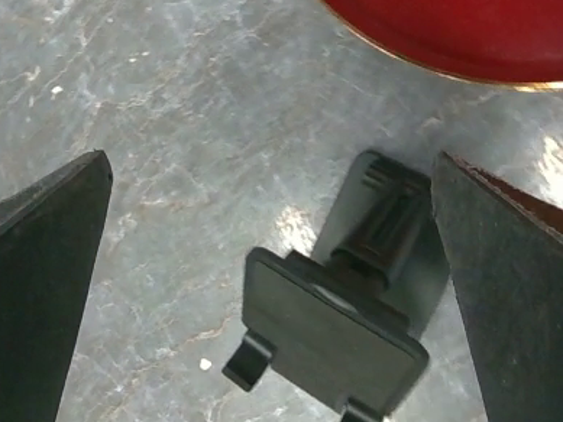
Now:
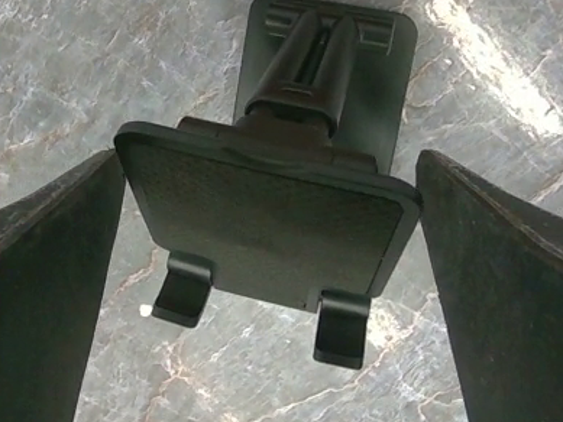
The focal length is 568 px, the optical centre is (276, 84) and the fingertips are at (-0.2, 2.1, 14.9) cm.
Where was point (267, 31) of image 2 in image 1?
[363, 182]
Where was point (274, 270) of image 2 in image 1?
[318, 370]
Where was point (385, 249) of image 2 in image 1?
[399, 385]
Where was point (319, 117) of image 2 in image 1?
[380, 275]
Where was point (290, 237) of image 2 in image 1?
[336, 352]
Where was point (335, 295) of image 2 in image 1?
[357, 405]
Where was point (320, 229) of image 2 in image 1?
[361, 357]
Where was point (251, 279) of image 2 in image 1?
[299, 370]
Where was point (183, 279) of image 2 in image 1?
[250, 353]
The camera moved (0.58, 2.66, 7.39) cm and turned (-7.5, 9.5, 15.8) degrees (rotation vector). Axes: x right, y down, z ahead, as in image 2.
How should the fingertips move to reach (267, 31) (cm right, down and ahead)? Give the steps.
In image 1: (363, 182)
Lens distortion: small
Without the rotation = (363, 182) rotated by (7.5, -9.5, -15.8) degrees = (281, 93)
Shift in y = 93 − 31 = 62 px
Pixels from centre = 93 − 84 = 9 px
Depth = (focal length × move down − pixels from centre × move ahead) ÷ shift = (568 × 2.66 − 9 × 7.39) ÷ 62 = (1510.88 − 66.51) ÷ 62 = 1444.37 ÷ 62 = 23.3 cm
Right of the camera = (x − centre x) × depth ÷ focal length = (267 − 276) × 23.3 ÷ 568 = -0.4 cm
Down from the camera = (y − centre y) × depth ÷ focal length = (31 − 84) × 23.3 ÷ 568 = -2.2 cm
From the fingertips = (right, down, depth) − fingertips = (-0.4, -2.2, 23.3) − (-0.2, 2.1, 14.9) = (-0.2, -4.3, 8.4) cm
If I closed now, would that point be between the fingertips? no
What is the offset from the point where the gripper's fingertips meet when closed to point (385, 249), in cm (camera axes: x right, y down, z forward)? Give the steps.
In image 1: (399, 385)
Lens distortion: small
Without the rotation = (399, 385) rotated by (7.5, -9.5, -15.8) degrees = (361, 261)
Shift in x = 361 − 385 = -24 px
Pixels from centre = 361 − 276 = 85 px
Depth = (focal length × move right − pixels from centre × move ahead) ÷ shift = (568 × 0.58 − 85 × 7.39) ÷ (-24) = (329.44 − 628.15) ÷ (-24) = -298.71 ÷ (-24) = 12.4 cm
Right of the camera = (x − centre x) × depth ÷ focal length = (385 − 276) × 12.4 ÷ 568 = 2.4 cm
Down from the camera = (y − centre y) × depth ÷ focal length = (249 − 84) × 12.4 ÷ 568 = 3.6 cm
From the fingertips = (right, down, depth) − fingertips = (2.4, 3.6, 12.4) − (-0.2, 2.1, 14.9) = (2.6, 1.5, -2.5) cm
If I closed now, would that point be between the fingertips? maybe
